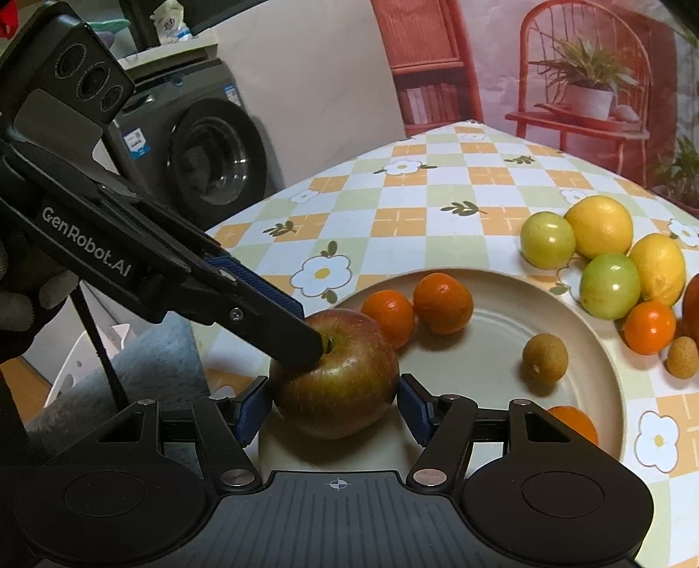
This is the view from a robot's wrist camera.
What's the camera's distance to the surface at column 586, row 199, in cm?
The depth is 19.7cm.
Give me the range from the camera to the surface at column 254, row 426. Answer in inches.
About 4.5in from the camera.
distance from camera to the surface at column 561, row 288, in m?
Around 0.206m.
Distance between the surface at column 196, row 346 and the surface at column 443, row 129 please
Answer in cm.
About 54.2cm.
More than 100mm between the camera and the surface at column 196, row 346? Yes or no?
yes
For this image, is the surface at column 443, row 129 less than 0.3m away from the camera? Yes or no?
no
